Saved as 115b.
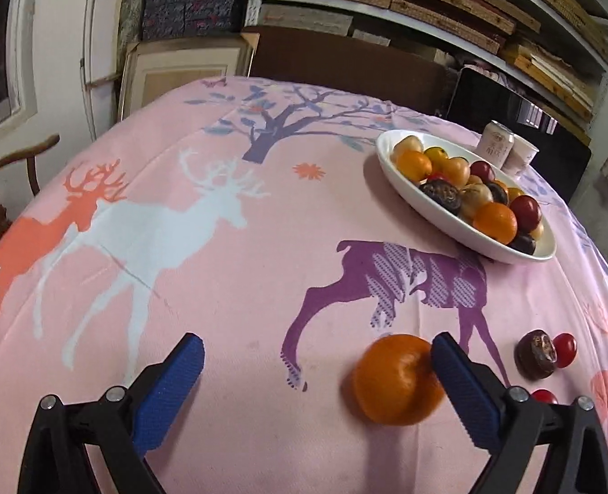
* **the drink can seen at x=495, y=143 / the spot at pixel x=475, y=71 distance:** 78.4 cm
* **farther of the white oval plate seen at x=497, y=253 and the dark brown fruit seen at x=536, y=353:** the white oval plate
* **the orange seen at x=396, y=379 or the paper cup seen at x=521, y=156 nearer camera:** the orange
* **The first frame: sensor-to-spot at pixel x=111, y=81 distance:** 93.8 cm
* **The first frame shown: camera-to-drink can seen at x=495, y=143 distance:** 40.7 cm
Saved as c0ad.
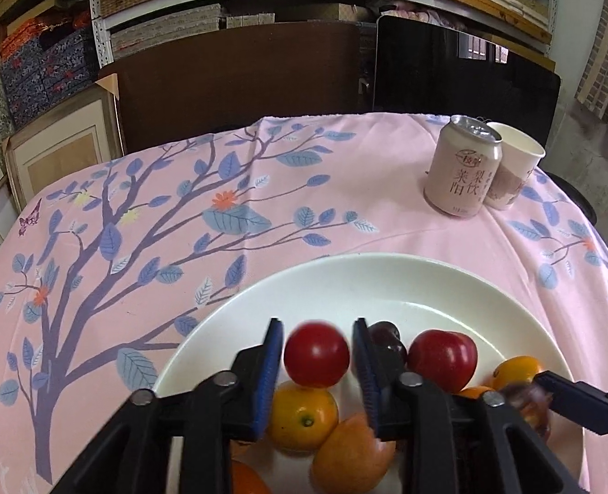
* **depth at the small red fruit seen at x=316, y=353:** 10.2 cm
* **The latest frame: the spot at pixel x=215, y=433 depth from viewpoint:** 5.5 cm
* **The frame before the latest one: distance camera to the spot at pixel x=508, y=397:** 5.9 cm
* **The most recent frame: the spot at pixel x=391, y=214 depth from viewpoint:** 25.0 cm
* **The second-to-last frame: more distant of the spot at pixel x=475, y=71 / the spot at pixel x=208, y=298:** the spot at pixel x=475, y=71
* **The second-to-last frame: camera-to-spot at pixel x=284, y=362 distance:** 14.1 cm
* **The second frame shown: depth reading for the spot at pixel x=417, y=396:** 6.5 cm
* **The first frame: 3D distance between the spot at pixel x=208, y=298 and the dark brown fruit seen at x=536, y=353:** 23.5 cm
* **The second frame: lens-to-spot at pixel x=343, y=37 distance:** 72.0 cm
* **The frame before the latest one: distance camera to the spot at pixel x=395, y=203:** 26.7 cm
